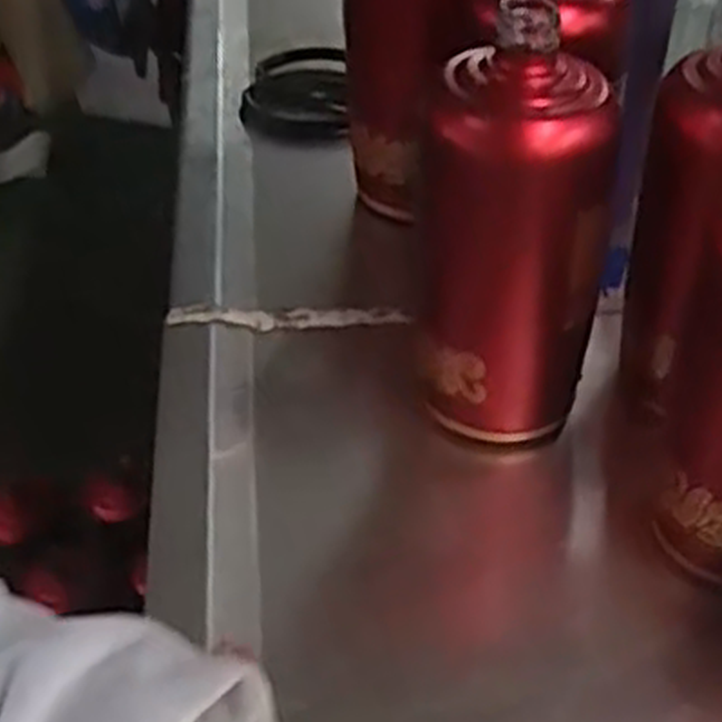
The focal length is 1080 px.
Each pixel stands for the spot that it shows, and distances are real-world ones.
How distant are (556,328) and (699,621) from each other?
0.14m

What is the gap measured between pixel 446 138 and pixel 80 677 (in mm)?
267

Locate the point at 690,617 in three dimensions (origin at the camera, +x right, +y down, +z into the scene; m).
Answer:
(0.145, 0.113, 0.454)

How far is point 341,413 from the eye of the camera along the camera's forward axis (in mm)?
573

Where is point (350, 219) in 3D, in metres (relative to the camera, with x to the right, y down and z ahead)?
(-0.005, -0.085, 0.695)

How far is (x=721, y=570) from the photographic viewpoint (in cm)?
43.2

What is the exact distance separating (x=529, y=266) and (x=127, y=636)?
0.23 meters

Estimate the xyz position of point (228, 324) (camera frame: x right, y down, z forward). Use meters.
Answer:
(-0.067, -0.017, 0.586)

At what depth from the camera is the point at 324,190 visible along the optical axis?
70.0 centimetres

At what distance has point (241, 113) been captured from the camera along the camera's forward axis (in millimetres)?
781

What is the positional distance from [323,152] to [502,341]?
30.5cm

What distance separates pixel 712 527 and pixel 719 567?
0.070 feet

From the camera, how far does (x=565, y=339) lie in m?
0.48

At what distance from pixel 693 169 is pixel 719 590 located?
0.589 ft

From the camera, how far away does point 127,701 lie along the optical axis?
0.906 feet

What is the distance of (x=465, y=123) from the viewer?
0.45 metres

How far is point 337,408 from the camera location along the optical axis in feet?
1.88

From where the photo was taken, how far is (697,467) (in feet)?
1.47
